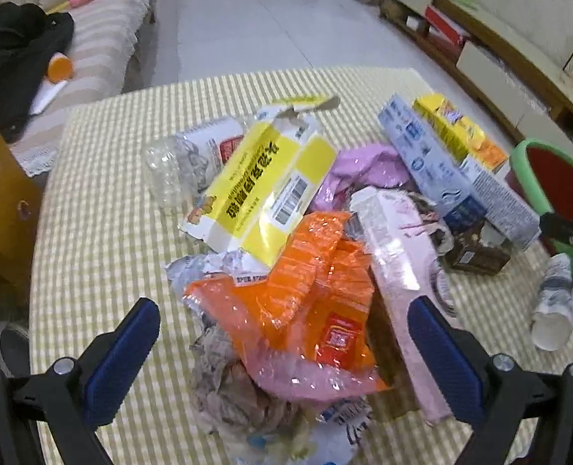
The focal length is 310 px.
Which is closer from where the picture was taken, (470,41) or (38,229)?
(38,229)

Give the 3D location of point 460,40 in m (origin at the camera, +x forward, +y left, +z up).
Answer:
(1.132, -0.886, 0.948)

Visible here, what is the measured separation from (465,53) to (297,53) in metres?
0.864

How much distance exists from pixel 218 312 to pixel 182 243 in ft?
0.462

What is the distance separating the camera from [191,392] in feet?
0.617

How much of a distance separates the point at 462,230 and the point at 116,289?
11.83 inches

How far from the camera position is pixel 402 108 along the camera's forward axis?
0.916ft

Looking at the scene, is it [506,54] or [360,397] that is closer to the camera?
[360,397]

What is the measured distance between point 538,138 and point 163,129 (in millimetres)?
1391

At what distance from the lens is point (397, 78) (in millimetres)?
415

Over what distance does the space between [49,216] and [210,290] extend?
24.4 centimetres

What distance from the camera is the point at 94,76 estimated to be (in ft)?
1.563

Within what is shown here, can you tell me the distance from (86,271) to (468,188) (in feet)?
1.060

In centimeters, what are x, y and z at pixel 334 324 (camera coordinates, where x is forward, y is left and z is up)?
(15.6, -2.5, -4.9)

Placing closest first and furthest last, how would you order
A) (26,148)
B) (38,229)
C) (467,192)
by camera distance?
(467,192) < (38,229) < (26,148)

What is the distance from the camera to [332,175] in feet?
0.774

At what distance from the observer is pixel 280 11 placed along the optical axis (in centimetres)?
159.6

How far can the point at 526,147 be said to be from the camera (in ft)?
1.077

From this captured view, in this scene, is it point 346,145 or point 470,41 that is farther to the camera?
point 470,41

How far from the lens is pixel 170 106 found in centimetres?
34.0

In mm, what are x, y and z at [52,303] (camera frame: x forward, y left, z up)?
(202, 201, -65)

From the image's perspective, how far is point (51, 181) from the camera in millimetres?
265

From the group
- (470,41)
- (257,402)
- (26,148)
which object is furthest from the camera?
(470,41)
